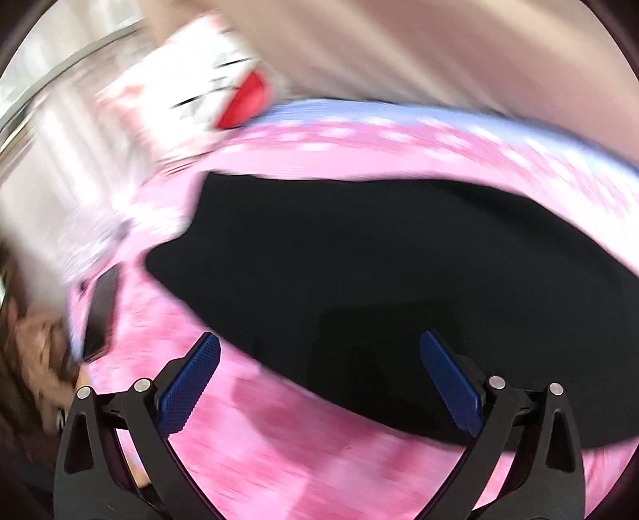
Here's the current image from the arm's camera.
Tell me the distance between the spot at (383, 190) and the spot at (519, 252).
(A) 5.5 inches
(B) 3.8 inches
(A)
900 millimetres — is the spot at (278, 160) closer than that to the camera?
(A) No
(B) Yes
(B)
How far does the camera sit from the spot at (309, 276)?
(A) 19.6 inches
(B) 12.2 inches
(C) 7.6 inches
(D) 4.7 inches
(C)
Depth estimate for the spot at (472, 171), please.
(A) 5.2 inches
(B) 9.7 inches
(B)
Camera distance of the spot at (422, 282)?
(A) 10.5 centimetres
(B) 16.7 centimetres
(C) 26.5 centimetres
(B)
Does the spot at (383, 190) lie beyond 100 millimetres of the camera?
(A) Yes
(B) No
(A)
